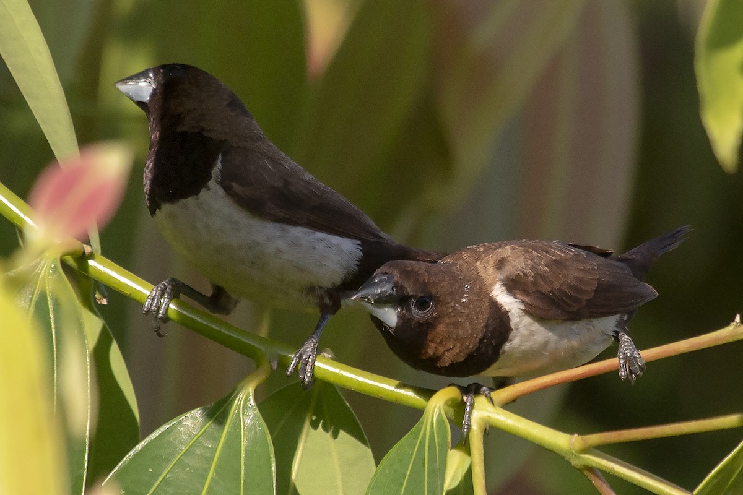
Operator: How far does the camera sit from the bird at pixel (515,309)? Tell me briefly.
Robot: It's 264 mm away.
Operator: Please determine how far apart the green leaf at pixel (108,395) and the bird at pixel (515,309) are. Tell me briefly.
Robot: About 93 mm.
